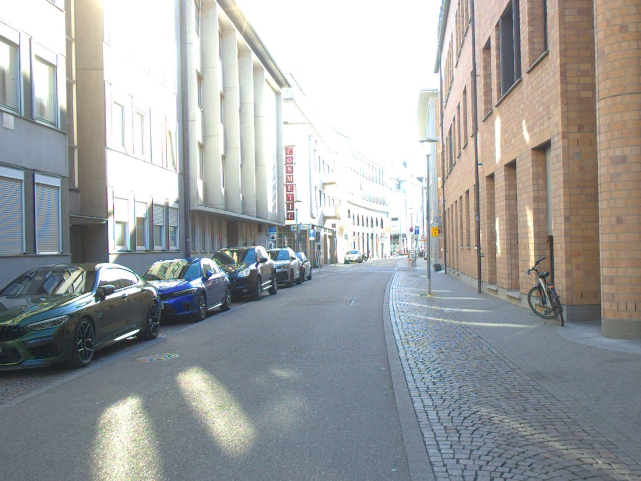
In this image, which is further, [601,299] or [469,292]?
[469,292]

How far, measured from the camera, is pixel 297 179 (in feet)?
192

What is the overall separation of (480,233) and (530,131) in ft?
29.5

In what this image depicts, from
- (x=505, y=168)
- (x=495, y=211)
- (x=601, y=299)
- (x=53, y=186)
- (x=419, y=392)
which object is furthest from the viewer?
(x=495, y=211)

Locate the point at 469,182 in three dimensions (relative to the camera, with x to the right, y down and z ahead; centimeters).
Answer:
(562, -208, 2585)

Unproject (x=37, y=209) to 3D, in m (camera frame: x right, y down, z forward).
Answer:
(-5.98, -0.63, 14.99)

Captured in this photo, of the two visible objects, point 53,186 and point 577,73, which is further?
point 53,186

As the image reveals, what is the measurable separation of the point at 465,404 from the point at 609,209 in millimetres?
5345

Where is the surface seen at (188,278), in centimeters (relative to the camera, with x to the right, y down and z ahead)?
(-308, 86, 1637)

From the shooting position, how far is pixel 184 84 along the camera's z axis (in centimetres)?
2603

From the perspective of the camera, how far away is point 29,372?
9759 millimetres

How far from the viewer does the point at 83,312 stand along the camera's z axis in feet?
32.6

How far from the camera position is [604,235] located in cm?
1065

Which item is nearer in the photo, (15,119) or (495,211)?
(15,119)

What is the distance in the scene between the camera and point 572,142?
42.4ft

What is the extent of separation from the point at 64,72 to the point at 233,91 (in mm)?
17386

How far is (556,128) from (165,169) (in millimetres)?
14209

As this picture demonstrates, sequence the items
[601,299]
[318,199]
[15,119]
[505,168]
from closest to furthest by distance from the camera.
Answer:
[601,299] → [15,119] → [505,168] → [318,199]

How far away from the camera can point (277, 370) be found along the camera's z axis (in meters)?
8.49

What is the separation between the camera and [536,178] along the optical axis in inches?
598

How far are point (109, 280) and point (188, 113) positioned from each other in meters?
15.1

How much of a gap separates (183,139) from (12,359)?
1731 cm

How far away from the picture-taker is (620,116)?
33.8ft
